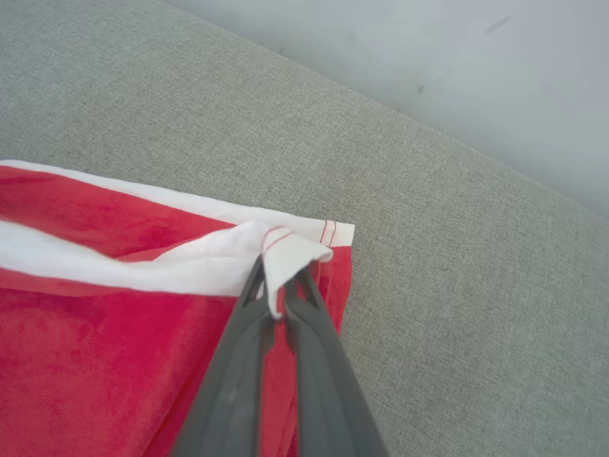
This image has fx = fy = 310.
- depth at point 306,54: 35.9 cm
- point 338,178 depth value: 18.5 cm
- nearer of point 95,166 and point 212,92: point 95,166
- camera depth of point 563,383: 15.8 cm
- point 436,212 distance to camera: 18.4 cm
